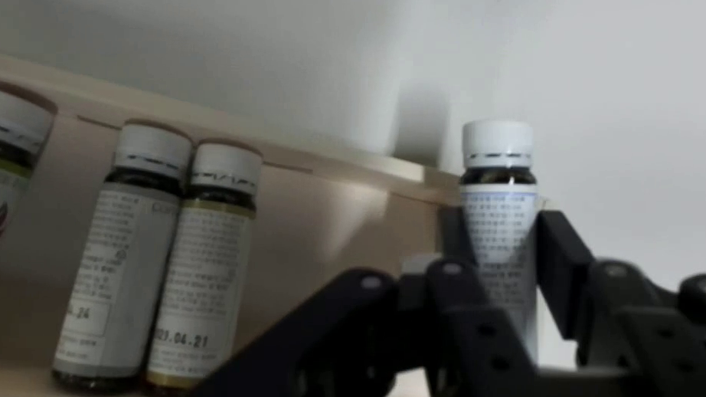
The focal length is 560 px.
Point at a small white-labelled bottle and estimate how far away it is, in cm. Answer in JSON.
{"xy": [97, 363], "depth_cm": 16.1}
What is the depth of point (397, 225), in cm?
21.4
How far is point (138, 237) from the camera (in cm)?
16.9
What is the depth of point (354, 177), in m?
0.206
